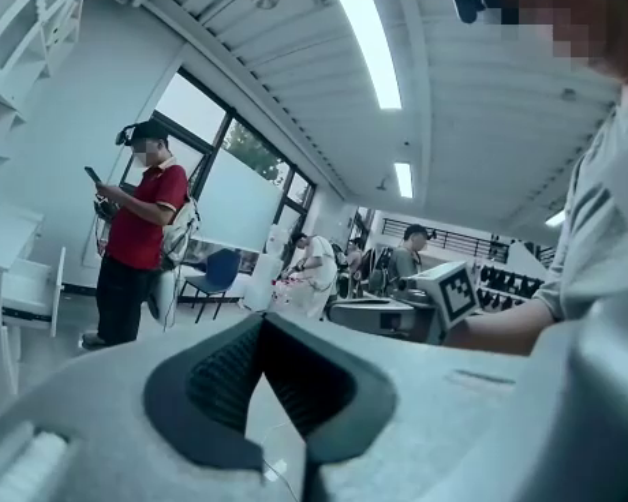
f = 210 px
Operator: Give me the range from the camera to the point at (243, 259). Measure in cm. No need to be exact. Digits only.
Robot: 325
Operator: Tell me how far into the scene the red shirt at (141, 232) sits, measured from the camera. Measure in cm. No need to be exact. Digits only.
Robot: 79
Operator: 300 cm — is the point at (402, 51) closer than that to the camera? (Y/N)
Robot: Y
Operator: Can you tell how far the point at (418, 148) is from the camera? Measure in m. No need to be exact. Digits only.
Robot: 2.62
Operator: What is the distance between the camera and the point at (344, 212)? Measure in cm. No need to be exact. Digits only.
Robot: 500
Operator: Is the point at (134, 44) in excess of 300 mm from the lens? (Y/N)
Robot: Y
